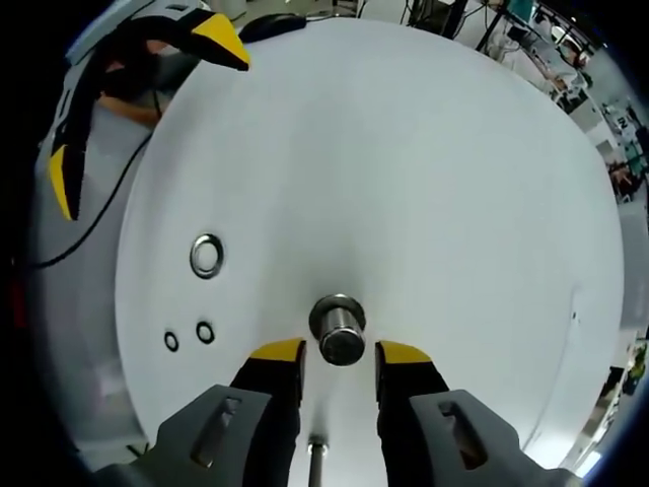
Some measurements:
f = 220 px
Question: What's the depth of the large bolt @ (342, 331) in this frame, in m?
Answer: In this image, the depth of the large bolt @ (342, 331) is roughly 0.079 m.

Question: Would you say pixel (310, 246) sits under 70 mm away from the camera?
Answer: no

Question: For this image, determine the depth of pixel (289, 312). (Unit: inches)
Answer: From the viewpoint of this photo, pixel (289, 312) is 5.6 in away.

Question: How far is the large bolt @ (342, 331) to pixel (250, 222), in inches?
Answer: The large bolt @ (342, 331) and pixel (250, 222) sit about 4.3 in from each other.

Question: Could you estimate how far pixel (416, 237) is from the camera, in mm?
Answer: Pixel (416, 237) is at a depth of 151 mm.

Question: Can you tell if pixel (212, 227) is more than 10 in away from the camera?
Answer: no

